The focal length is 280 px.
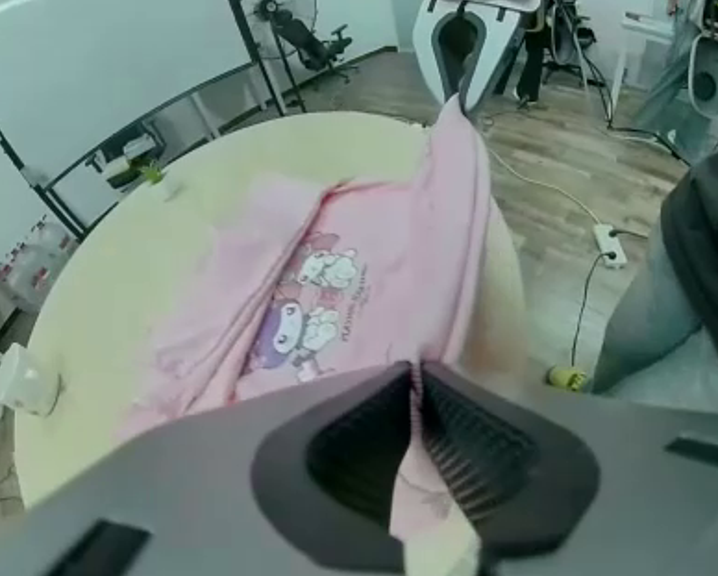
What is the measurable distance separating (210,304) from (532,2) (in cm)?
44.9

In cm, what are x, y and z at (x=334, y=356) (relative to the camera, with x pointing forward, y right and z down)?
(26.4, -2.3, 6.3)

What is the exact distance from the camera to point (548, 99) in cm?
164.0

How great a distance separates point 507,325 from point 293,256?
253mm

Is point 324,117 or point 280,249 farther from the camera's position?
point 324,117

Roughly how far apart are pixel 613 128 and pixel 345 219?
2.266 meters

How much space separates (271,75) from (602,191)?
306.5cm

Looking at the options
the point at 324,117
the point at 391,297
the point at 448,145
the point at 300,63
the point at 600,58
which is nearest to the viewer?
the point at 448,145

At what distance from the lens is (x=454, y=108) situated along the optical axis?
0.633ft

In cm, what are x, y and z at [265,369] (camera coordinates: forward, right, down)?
(27.8, -9.2, 8.1)

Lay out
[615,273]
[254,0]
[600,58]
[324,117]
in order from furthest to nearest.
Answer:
1. [600,58]
2. [254,0]
3. [615,273]
4. [324,117]

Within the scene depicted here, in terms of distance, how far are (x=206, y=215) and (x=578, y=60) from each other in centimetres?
342.2

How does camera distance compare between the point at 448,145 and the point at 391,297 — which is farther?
the point at 391,297

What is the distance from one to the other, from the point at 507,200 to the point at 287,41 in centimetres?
272.3

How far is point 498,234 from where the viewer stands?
11.41 inches

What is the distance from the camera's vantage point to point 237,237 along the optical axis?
1.288 feet

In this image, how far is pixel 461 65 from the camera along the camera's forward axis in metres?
0.197

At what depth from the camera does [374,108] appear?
218.0 cm

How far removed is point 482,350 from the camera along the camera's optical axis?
0.768 ft

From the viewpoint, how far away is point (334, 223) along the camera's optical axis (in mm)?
362

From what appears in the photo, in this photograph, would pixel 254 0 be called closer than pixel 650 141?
No

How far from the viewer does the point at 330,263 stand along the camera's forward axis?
0.328 meters

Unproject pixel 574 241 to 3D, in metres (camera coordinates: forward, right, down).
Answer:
(1.006, 0.954, -0.170)
